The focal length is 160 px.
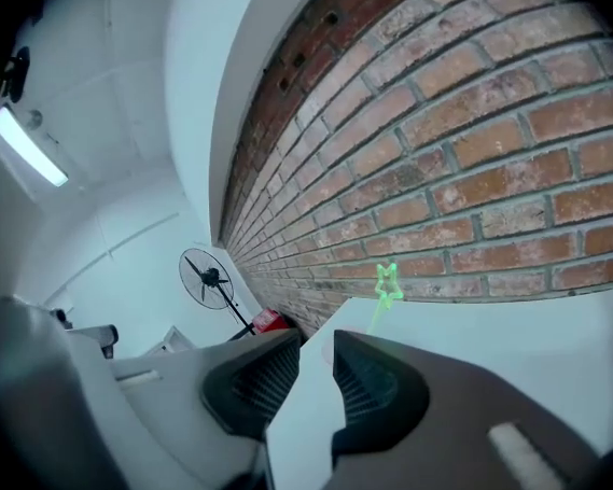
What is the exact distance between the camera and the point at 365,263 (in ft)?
1.33

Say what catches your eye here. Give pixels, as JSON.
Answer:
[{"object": "thin green star stick", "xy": [387, 283]}]

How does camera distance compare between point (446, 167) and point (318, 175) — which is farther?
point (318, 175)

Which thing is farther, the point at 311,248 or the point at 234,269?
the point at 234,269

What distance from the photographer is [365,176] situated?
301 mm

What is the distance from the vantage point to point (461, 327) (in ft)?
0.65

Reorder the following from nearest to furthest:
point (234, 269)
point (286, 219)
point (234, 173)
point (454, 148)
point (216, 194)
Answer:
point (454, 148) < point (286, 219) < point (234, 173) < point (216, 194) < point (234, 269)

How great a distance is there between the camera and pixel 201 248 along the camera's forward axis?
2.17 m

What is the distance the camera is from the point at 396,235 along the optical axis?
1.003ft

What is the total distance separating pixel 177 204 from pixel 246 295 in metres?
1.73

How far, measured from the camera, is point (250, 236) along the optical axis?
1.04 metres

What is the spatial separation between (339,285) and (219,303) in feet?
6.12

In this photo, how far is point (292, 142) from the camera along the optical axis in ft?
1.32

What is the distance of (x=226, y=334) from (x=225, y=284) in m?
0.97

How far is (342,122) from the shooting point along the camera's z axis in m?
0.28

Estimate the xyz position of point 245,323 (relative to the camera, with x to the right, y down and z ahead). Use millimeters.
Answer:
(-766, 960, 1825)

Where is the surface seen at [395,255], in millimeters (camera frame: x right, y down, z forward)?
(197, 23, 328)

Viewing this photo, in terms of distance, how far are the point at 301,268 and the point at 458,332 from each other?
582 mm
